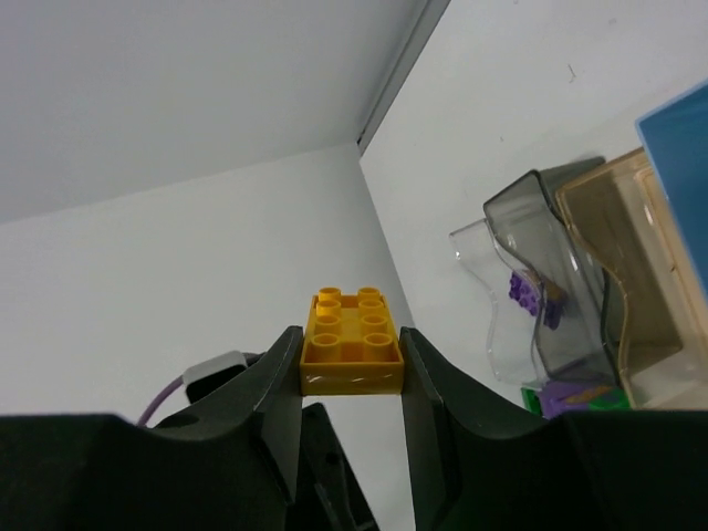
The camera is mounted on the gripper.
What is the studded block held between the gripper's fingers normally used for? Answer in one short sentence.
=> It is normally used for building things by snapping it together with other bricks.
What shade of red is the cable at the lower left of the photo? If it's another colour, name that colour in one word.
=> Purple
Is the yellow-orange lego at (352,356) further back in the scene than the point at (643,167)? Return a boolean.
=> False
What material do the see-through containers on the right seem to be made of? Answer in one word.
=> Plastic
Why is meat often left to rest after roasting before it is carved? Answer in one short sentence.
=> Resting helps the meat hold on to its juices when it is cut.
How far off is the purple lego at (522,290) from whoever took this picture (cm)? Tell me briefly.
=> Roughly 43.4 cm.
